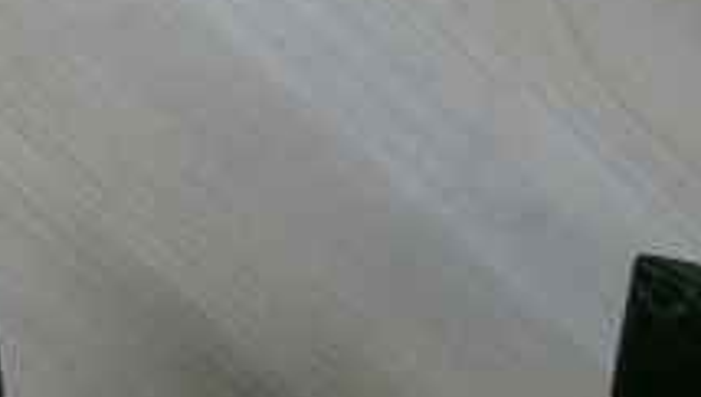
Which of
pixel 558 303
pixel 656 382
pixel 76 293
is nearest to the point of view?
pixel 656 382

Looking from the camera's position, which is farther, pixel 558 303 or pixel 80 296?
pixel 558 303

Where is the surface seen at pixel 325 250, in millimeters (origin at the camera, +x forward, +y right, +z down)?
(146, -5, 11)

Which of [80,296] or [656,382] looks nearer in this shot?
[656,382]

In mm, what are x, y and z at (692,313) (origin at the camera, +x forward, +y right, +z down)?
(85, 38, 13)

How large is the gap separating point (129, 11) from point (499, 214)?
0.089 m

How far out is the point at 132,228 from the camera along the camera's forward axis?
13.8cm

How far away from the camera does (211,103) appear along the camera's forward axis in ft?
0.480

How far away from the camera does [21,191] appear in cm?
13.4

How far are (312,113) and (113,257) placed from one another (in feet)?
0.167

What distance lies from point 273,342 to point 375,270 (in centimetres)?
2.6

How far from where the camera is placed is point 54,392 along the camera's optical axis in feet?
0.420

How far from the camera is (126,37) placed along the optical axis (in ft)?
0.474

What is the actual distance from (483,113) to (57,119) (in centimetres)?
9.0

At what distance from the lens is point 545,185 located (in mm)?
161

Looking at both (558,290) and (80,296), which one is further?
(558,290)

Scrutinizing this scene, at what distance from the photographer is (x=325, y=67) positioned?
15.4 centimetres

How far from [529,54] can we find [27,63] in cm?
10.7

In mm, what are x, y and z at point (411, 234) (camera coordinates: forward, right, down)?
(151, 12, 8)

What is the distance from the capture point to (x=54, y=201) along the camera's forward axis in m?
0.135

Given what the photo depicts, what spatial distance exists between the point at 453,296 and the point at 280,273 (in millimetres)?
36

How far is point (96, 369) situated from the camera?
0.131m

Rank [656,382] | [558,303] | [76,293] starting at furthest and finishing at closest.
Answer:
[558,303] > [76,293] > [656,382]
